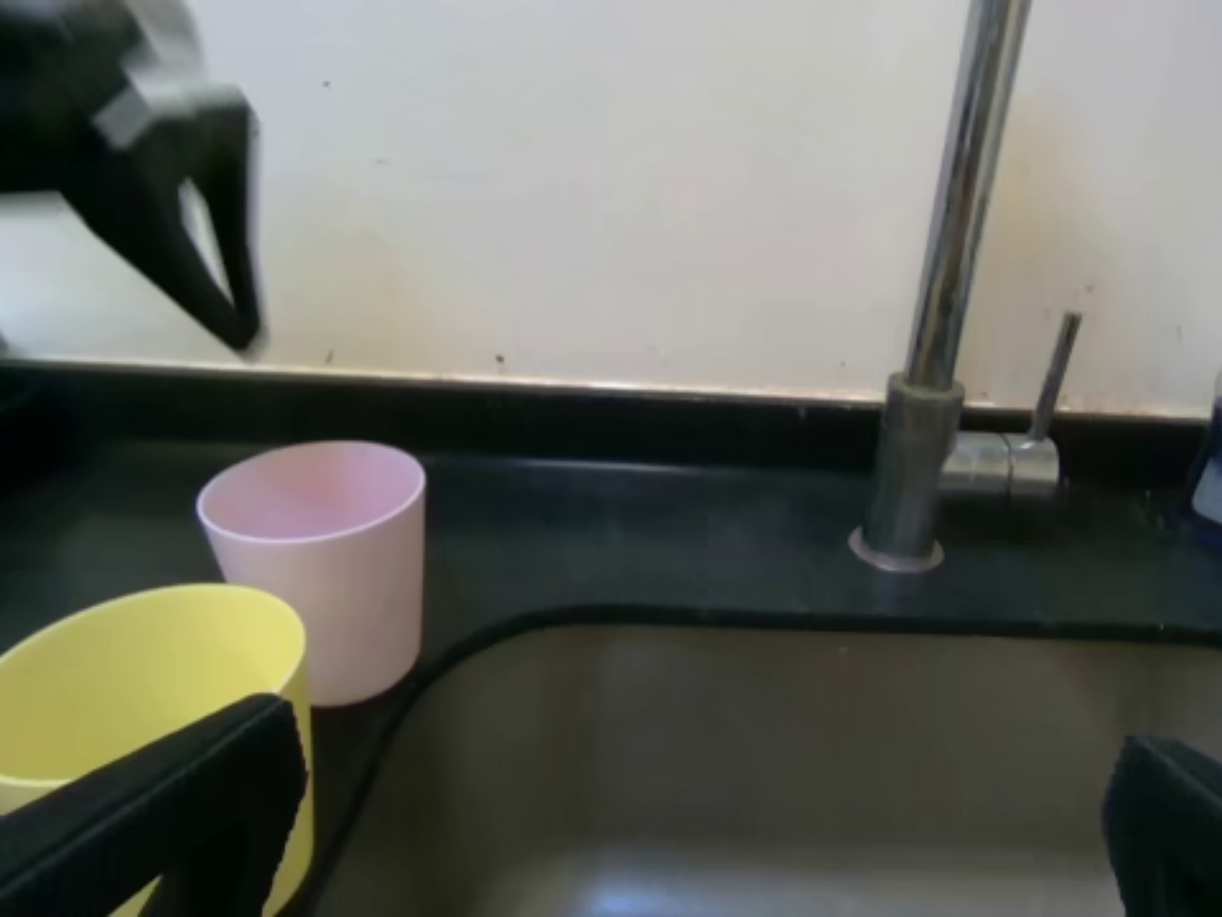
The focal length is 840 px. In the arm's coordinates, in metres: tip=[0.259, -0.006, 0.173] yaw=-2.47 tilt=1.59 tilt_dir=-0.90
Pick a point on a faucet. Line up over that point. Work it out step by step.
Faucet: at (963, 281)
Spot straight below the gripper: below the image
Offset right in the image ≈ 0.109 m
Offset up in the image ≈ 0.300 m
Image right, in the arm's axes = (cos(yaw), sin(yaw)) = (cos(-2.47), sin(-2.47)) = (-0.783, -0.622)
Image up, in the arm's axes = (-sin(yaw), cos(yaw)) = (0.622, -0.783)
Move = offset right × image right + offset up × image up = 0.109 × (-0.783, -0.622) + 0.300 × (0.622, -0.783) = (0.101, -0.303) m
New position = tip + move = (0.259, -0.006) + (0.101, -0.303) = (0.360, -0.309) m
Length of the move = √(0.101² + (-0.303)²) = 0.319 m
Lined up before the move (within 0.02 m)? 0.319 ≥ 0.02, so no
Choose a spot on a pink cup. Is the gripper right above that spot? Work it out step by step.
Pink cup: at (322, 592)
Spot straight below the gripper: below the image
Offset right in the image ≈ -0.136 m
Offset up in the image ≈ 0.167 m
Image right, in the arm's axes = (cos(yaw), sin(yaw)) = (cos(-2.47), sin(-2.47)) = (-0.783, -0.622)
Image up, in the arm's axes = (-sin(yaw), cos(yaw)) = (0.622, -0.783)
Move = offset right × image right + offset up × image up = -0.136 × (-0.783, -0.622) + 0.167 × (0.622, -0.783) = (0.210, -0.046) m
New position = tip + move = (0.259, -0.006) + (0.210, -0.046) = (0.469, -0.052) m
Length of the move = √(0.210² + (-0.046)²) = 0.215 m
Lined up (within 0.02 m)? 0.215 ≥ 0.02, so no
